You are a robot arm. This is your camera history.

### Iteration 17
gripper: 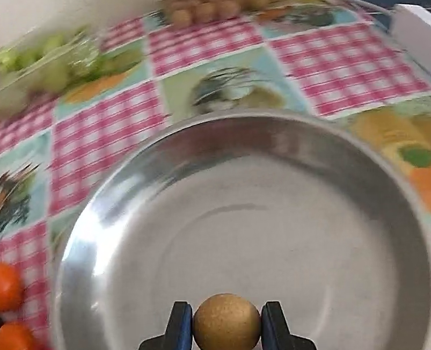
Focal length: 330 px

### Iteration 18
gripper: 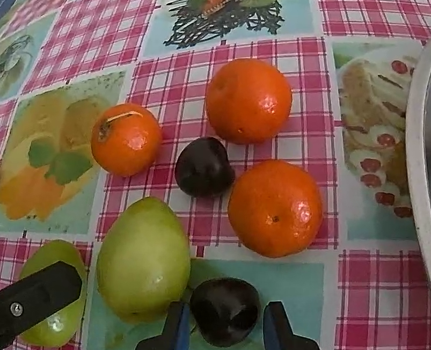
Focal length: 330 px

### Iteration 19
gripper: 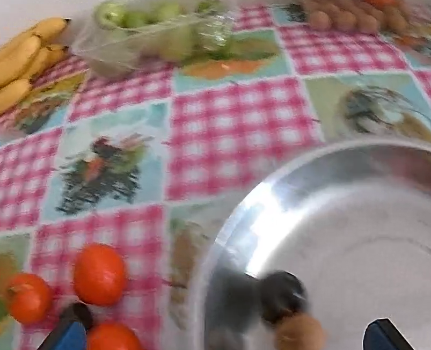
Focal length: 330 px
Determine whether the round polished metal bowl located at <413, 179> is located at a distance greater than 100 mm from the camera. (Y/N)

Y

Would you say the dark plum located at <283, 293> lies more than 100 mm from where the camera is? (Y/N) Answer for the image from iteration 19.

Y

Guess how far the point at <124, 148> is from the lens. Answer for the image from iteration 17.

About 285 mm from the camera.

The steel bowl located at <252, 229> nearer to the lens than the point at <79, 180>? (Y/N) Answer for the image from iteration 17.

Y

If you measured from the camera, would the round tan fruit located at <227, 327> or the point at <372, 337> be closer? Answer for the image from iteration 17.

The nearer one is the round tan fruit located at <227, 327>.

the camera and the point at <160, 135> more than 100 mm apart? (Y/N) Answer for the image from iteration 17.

Y

